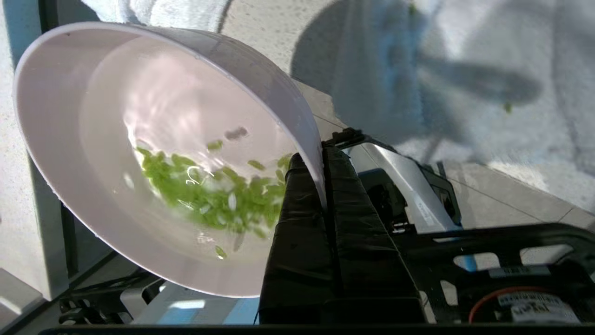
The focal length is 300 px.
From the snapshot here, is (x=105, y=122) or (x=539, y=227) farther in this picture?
(x=539, y=227)

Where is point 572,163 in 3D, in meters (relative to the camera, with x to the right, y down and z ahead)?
(0.207, -0.006, 0.220)

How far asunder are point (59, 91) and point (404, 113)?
0.221 meters

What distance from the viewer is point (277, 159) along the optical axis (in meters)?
0.138

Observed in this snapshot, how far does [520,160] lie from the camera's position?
0.757ft

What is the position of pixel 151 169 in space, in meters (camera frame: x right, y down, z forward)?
(-0.075, -0.001, 0.152)

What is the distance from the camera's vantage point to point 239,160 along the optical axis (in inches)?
5.58

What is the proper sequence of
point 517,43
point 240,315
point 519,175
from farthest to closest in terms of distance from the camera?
point 240,315 → point 519,175 → point 517,43

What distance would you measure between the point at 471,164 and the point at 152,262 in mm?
243

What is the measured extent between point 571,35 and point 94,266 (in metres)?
0.919

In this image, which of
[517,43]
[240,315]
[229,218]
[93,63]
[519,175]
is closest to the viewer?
[93,63]

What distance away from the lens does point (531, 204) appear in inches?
9.79

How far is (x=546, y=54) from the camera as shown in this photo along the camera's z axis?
19.0 centimetres

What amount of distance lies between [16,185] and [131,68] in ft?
1.765

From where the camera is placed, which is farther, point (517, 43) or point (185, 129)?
point (517, 43)

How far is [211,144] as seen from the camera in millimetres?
141

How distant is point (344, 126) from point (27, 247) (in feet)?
2.181

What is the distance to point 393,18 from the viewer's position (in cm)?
20.9

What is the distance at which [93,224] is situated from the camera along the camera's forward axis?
0.144 meters

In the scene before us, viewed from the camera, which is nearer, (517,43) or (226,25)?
(517,43)

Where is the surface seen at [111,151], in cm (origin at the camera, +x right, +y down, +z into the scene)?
(-9.1, -1.0, 14.6)

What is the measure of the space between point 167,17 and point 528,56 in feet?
0.971

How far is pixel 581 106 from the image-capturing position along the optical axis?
19.6 cm
